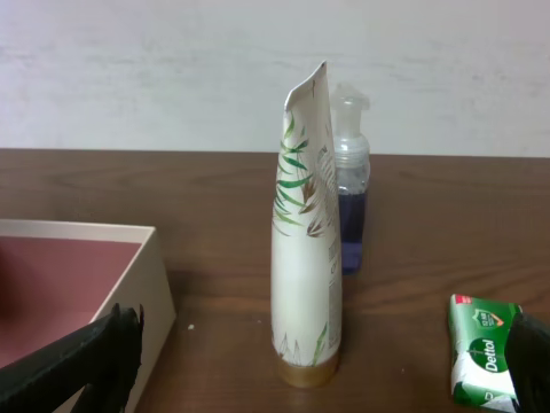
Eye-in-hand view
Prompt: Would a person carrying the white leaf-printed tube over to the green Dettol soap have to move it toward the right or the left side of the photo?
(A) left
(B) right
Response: B

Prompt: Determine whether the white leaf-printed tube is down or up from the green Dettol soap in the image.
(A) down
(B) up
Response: B

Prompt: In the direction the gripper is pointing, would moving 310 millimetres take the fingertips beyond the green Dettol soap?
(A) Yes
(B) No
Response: A

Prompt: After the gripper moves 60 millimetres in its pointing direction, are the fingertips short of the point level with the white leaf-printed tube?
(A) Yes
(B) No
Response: A

